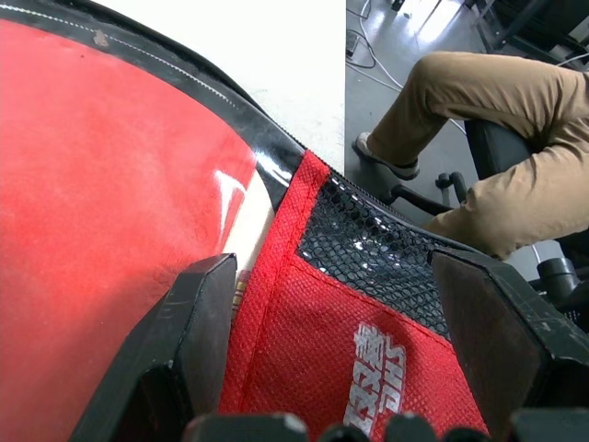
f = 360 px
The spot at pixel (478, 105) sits 81.8 cm from the camera.
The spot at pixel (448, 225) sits 81.0 cm from the camera.
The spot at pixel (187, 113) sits 13.7 cm from the camera.
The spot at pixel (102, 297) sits 9.4 cm from the camera.
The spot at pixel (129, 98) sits 12.9 cm from the camera.
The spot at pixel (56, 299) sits 9.0 cm from the camera.
